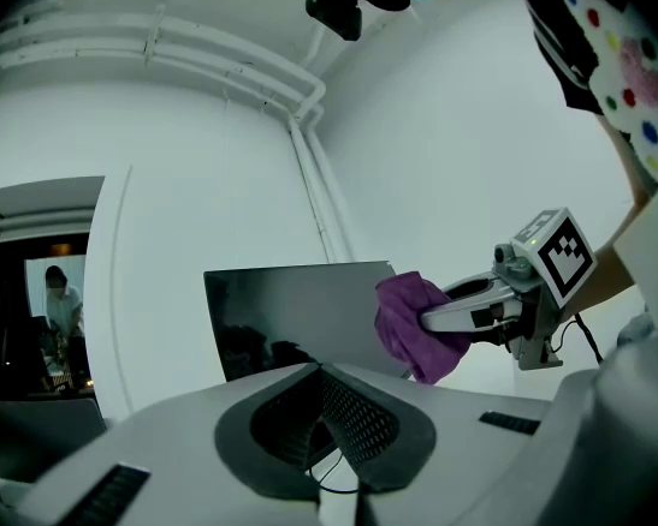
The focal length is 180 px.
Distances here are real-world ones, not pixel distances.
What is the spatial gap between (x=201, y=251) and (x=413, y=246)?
112.5 centimetres

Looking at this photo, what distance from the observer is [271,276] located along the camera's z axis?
0.36m

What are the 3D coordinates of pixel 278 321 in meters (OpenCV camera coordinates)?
(-0.093, 0.108, 0.317)

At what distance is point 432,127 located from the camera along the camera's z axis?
0.99 metres

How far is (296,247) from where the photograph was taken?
3.147 ft

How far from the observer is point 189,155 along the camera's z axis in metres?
0.71

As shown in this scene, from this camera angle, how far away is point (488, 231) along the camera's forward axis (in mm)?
817

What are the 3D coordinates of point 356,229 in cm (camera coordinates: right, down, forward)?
(20.1, -24.1, 129.9)

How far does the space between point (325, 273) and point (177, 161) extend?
91.0cm

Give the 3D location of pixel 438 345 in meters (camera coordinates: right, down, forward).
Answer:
(0.123, 0.090, 0.174)

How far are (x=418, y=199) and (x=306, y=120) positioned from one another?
1311 mm

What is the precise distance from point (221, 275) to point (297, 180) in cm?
108.6

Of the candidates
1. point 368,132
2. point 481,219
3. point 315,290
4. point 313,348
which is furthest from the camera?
point 368,132

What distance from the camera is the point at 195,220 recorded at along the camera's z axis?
2.107 feet

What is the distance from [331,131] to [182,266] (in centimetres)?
167.4

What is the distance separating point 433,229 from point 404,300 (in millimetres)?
1006

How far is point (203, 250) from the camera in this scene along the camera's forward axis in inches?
24.70

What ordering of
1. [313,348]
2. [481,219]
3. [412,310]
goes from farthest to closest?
[481,219] → [313,348] → [412,310]

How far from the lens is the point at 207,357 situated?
1.616 ft

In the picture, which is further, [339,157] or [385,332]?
[339,157]

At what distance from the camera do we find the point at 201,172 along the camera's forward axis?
729mm

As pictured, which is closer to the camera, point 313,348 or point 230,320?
point 230,320

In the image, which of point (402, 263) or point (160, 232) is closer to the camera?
point (160, 232)
